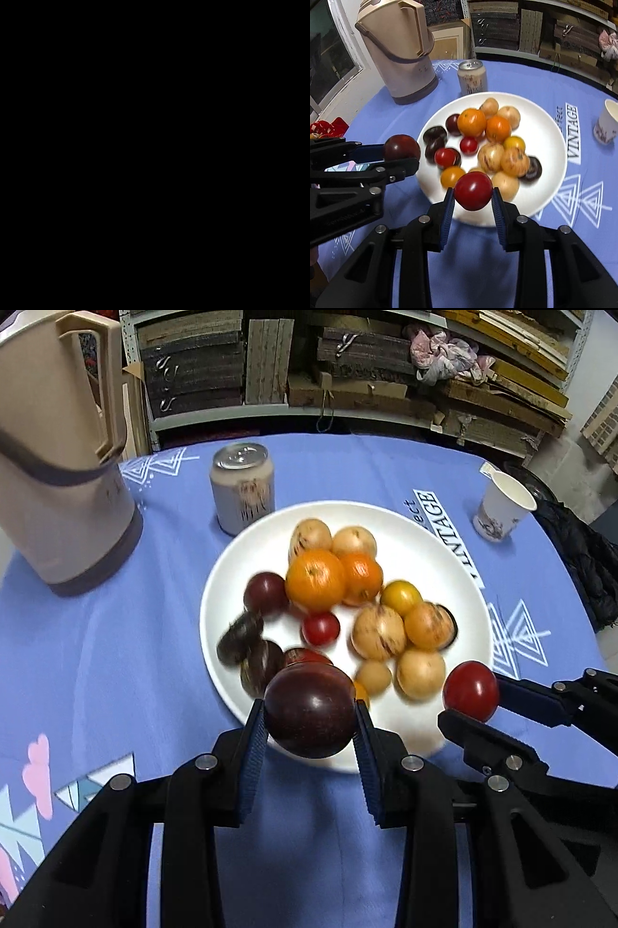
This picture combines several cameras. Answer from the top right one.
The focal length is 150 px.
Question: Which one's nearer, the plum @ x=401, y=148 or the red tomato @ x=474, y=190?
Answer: red tomato

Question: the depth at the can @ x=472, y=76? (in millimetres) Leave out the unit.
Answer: 274

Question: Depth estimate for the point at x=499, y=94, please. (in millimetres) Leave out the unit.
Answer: 286

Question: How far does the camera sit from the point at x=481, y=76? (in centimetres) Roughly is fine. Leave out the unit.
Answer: 28

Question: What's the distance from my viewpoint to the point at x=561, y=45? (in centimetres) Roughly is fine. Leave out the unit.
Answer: 66

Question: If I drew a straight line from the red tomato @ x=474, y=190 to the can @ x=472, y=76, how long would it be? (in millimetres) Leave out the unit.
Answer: 253

